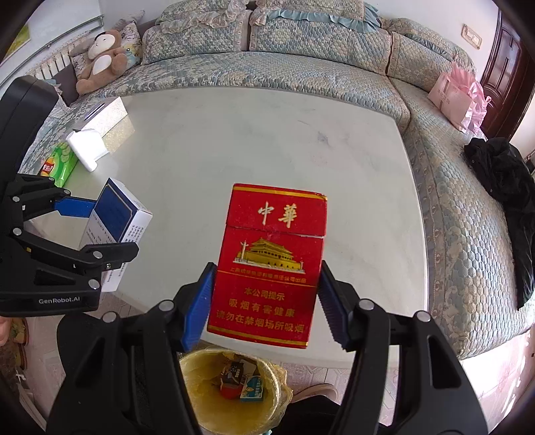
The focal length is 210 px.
The distance from the camera to the blue-and-white box seen at (117,218) comes out to 5.3 inches.
The estimated distance from the red pack seen at (272,250) to the blue-and-white box seen at (117,218) is 5.0 inches.
To fit around the red pack seen at (272,250), the fingers should spread 2.1 inches.
